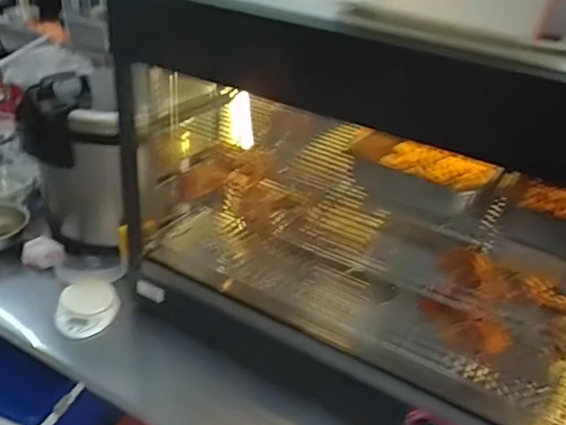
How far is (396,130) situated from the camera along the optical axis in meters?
1.11

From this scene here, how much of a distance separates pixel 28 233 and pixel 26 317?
212mm

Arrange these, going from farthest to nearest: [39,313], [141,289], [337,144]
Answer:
[39,313]
[141,289]
[337,144]

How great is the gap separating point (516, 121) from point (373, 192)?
0.24m

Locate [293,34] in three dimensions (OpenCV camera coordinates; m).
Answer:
(0.021, -0.353, 1.109)

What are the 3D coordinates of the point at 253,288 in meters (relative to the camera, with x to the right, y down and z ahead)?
(-0.065, 0.165, 1.164)

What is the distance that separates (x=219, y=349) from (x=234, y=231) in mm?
265

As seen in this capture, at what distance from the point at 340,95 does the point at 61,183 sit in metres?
0.66

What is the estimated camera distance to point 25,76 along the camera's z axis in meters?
1.41

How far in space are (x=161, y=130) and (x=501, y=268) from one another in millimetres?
647

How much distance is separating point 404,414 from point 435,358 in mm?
105

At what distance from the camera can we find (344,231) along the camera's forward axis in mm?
997

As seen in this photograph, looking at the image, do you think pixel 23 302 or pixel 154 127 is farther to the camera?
pixel 23 302

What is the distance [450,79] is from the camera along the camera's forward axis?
88.2 centimetres

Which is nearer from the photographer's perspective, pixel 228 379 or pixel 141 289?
pixel 228 379

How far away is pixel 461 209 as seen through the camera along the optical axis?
0.76m

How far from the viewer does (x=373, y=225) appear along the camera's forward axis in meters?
0.95

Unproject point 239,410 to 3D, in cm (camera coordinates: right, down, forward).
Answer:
(-7.9, 36.6, 97.2)

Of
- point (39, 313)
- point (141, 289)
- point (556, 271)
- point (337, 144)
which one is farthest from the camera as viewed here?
point (39, 313)

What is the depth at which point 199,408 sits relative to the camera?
979 millimetres

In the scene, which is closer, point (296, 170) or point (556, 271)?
point (556, 271)

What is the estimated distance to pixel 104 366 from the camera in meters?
1.07

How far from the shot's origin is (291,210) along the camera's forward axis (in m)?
1.08
